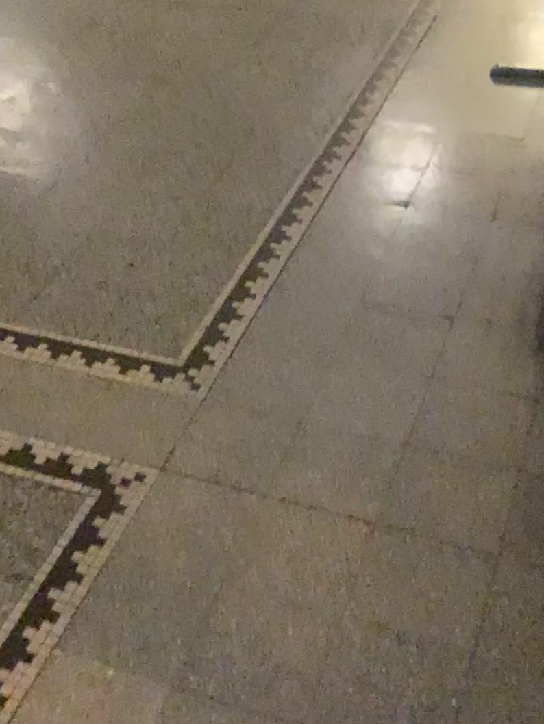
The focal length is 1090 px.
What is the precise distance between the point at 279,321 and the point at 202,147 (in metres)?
0.82

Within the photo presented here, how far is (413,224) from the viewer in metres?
2.58

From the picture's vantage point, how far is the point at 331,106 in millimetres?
3079

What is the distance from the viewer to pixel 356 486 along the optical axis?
194 cm

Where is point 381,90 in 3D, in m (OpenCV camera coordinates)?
(0.32, -0.79, 3.14)

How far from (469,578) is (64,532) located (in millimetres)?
680

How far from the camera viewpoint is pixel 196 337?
7.44 ft

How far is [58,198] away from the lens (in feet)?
8.97

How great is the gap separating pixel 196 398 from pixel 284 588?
0.49 meters

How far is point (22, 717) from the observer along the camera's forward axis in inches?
62.7

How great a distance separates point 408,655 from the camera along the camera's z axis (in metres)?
1.66

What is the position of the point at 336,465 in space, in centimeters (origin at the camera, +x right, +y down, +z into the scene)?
(11, 19, 198)

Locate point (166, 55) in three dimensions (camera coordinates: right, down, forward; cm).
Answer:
(-33, -98, 340)

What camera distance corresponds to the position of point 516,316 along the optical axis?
2.29m

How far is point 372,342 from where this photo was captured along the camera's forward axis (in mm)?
2242
